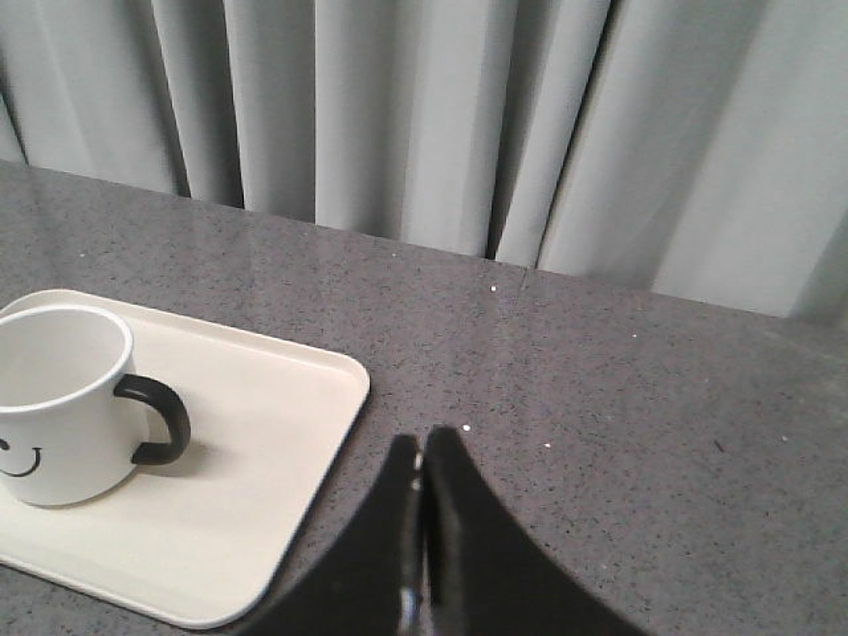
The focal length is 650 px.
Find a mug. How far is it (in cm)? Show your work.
Position in the image: (74, 431)
Edges: (95, 308), (95, 494)
Apparent span = 494 - 308 = 186 px
Physical span: about 11.1 cm
Depth = focal length * physical span / apparent span = 650 * 11.1 / 186 = 38.8 cm
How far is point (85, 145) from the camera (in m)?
0.723
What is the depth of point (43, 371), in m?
0.415
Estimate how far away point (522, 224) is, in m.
0.629
